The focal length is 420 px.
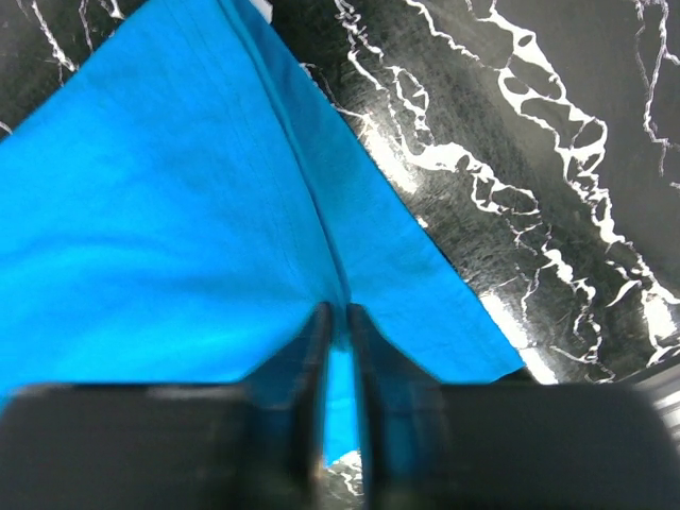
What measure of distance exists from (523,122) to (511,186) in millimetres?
34

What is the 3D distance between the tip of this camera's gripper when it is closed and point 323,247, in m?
0.086

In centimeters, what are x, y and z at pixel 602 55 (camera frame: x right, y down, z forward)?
(12.4, -9.8, 19.7)

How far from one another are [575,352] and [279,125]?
0.252 meters

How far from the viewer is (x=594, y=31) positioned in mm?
192

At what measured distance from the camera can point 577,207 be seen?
0.774ft

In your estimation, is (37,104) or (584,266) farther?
(584,266)

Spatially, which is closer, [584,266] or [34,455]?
[34,455]

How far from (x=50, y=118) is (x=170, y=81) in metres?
0.059

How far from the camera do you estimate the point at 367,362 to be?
0.091 meters

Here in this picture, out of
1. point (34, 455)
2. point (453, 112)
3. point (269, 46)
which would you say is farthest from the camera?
point (453, 112)

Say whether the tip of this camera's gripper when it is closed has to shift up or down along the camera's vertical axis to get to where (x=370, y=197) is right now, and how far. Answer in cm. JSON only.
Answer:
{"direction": "up", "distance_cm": 5.3}

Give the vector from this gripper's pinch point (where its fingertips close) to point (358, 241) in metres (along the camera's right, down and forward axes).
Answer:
(0.010, -0.029, 0.086)

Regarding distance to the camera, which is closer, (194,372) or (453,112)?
(453,112)

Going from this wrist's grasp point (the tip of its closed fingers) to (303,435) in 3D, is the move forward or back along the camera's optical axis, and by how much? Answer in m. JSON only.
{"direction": "back", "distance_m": 0.079}

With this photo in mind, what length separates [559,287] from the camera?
26.3 cm

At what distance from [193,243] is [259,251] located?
3.6 cm

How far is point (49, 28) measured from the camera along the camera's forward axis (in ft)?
0.588

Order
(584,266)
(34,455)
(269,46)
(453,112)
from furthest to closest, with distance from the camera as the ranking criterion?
(584,266) > (453,112) > (269,46) > (34,455)

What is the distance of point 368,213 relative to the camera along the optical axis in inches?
8.92

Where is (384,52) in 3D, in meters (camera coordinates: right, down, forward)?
(0.018, -0.096, 0.192)

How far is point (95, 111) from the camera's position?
18.7 centimetres

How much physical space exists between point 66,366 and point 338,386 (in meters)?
0.178

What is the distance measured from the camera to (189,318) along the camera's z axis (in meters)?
0.250

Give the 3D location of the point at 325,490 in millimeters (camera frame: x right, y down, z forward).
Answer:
(-16, 201, 360)

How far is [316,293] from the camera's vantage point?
0.805ft

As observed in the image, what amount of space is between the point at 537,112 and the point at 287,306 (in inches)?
6.76
